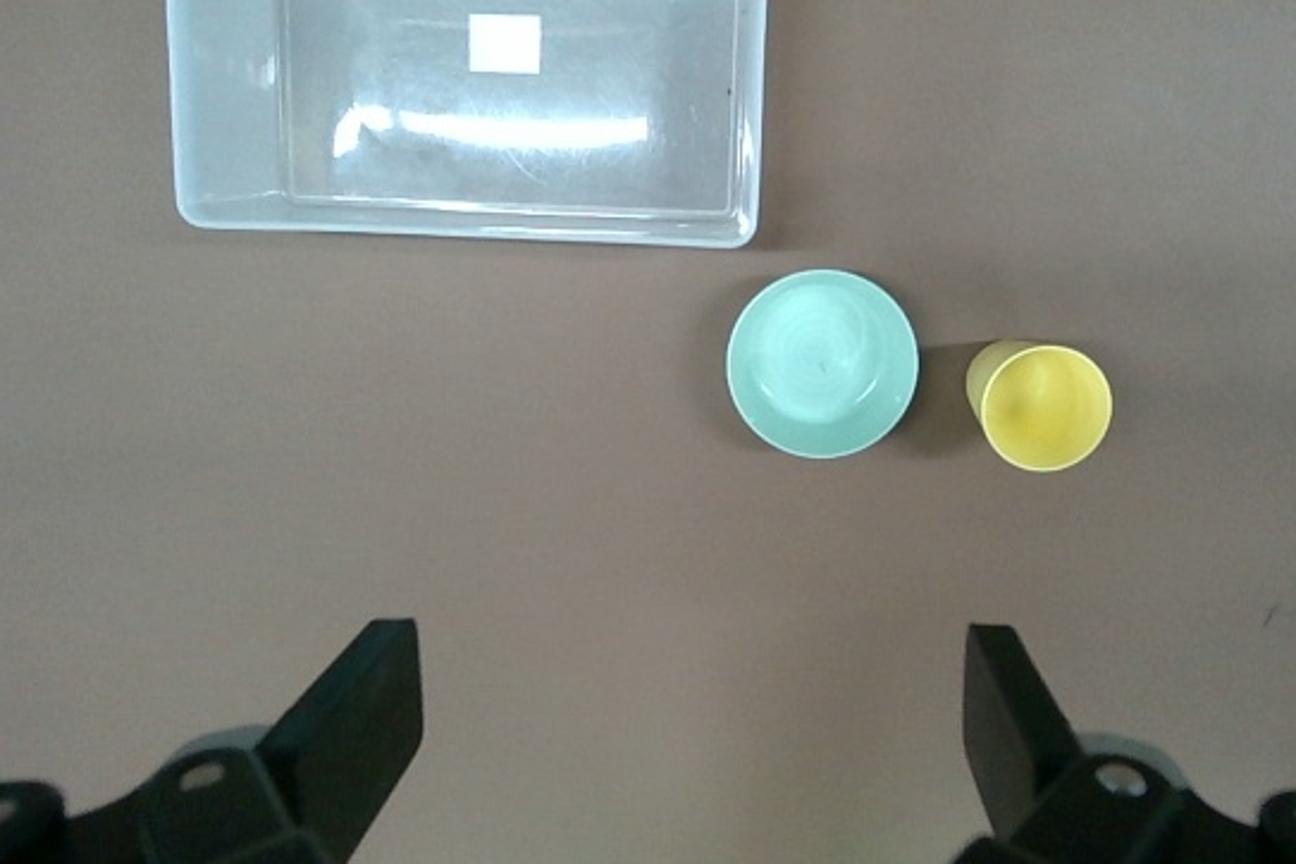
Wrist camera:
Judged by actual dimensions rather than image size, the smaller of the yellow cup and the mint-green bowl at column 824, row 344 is the yellow cup.
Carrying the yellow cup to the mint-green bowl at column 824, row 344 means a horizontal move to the left in the frame.
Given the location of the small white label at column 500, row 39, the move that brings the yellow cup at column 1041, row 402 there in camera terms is 33.7 cm left, 22.9 cm up and 2.1 cm forward.
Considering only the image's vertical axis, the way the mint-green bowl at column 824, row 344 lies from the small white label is down.
